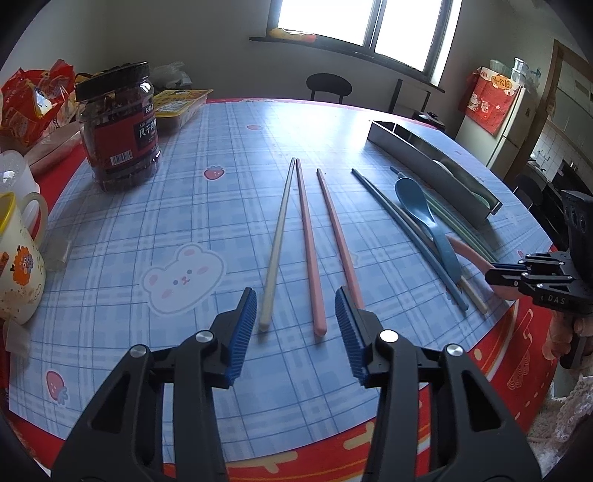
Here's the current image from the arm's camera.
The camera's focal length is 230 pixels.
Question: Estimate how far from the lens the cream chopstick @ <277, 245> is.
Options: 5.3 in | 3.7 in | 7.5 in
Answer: 7.5 in

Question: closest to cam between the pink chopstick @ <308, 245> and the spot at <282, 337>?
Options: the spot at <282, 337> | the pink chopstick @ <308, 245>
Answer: the spot at <282, 337>

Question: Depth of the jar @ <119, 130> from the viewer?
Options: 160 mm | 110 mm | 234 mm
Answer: 160 mm

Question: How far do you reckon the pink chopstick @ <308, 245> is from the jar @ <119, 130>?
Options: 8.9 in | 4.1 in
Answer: 8.9 in

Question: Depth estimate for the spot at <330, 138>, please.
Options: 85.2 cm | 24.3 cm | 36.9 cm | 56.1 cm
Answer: 36.9 cm

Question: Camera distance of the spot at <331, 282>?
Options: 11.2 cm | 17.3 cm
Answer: 17.3 cm

